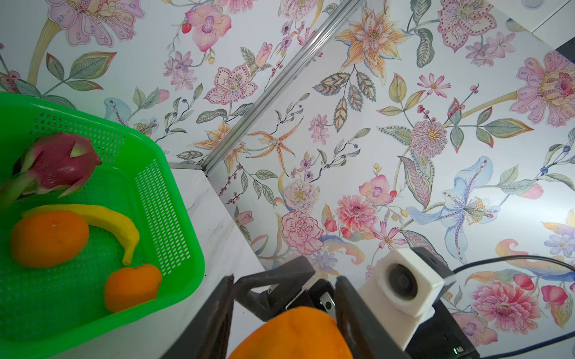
How far off is the spot at column 49, row 114 from whoever took this picture?
Answer: The spot at column 49, row 114 has a depth from the camera of 13.8 in.
Does the spot at column 62, row 240 fall at a range of less than 6 in from the camera?
Answer: no
whats closer to the camera the spot at column 463, row 190 or the spot at column 45, row 252
Answer: Comparing the spot at column 463, row 190 with the spot at column 45, row 252, the nearer to the camera is the spot at column 45, row 252.
Depth of the spot at column 278, row 180 from the viewer?
Answer: Measured from the camera, the spot at column 278, row 180 is 28.7 in away.
